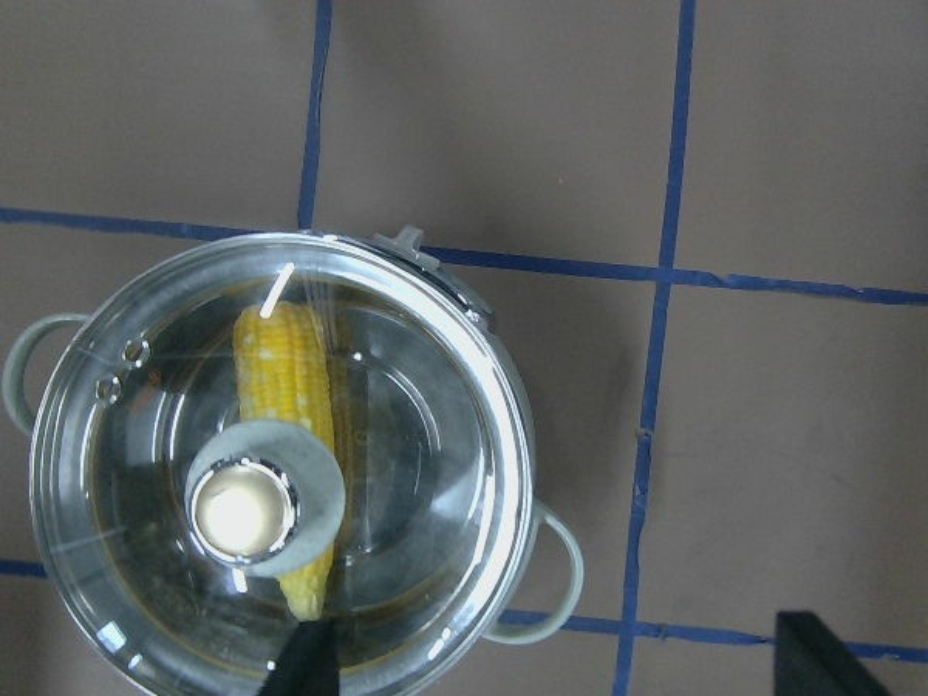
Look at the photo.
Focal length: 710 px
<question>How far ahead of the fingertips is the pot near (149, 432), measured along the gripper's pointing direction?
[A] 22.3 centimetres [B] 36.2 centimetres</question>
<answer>A</answer>
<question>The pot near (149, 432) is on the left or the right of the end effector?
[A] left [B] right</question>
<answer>A</answer>
